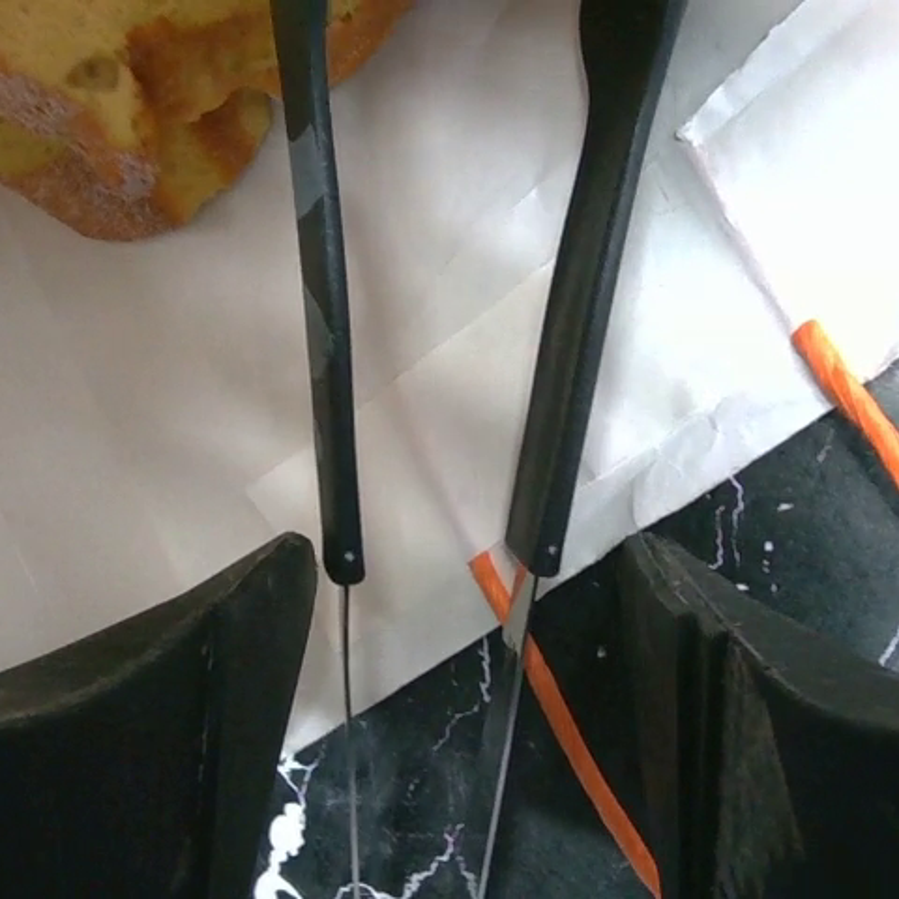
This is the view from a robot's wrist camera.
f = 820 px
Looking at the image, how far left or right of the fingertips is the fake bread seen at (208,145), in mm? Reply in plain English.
The lateral shift required before the jaws line up with the fake bread seen at (208,145) is 52 millimetres left.
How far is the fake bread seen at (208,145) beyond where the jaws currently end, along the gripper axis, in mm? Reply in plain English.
Ignoring sideways offset, the fake bread seen at (208,145) is ahead of the fingertips along the gripper's pointing direction by 73 millimetres.
